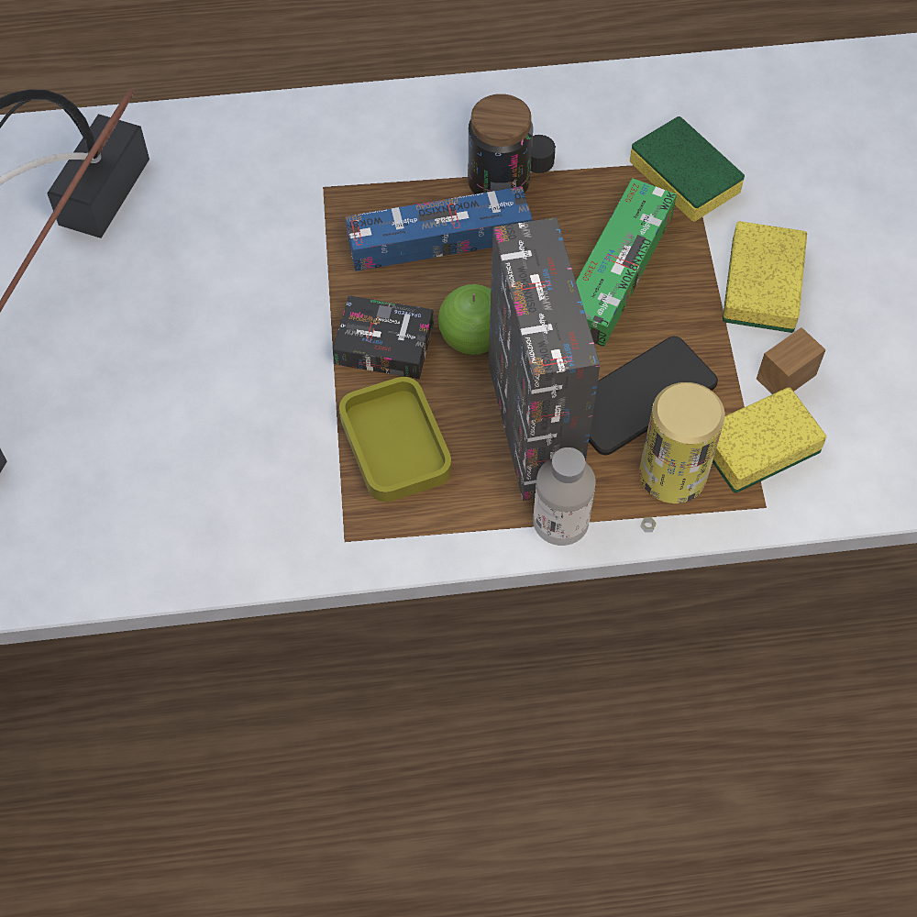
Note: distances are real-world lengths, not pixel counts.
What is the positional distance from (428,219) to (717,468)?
0.402 metres

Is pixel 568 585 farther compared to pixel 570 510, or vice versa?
pixel 568 585

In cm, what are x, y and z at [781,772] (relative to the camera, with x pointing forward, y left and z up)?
(213.4, -45.8, -44.5)

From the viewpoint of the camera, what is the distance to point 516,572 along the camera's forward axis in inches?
56.02

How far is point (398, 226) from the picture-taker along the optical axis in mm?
1581

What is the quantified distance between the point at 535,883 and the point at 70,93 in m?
1.661

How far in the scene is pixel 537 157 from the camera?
1646 millimetres

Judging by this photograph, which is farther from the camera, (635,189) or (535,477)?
(635,189)

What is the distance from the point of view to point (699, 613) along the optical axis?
88.84 inches

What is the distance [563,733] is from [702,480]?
824 millimetres

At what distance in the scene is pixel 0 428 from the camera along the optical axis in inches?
59.11

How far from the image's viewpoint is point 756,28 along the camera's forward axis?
112.64 inches

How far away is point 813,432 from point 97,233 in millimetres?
777

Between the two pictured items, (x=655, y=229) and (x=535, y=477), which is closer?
(x=535, y=477)

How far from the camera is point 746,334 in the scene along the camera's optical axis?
61.40 inches

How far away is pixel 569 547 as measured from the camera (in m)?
1.436

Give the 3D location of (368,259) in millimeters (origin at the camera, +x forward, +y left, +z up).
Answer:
(1586, 95, 209)
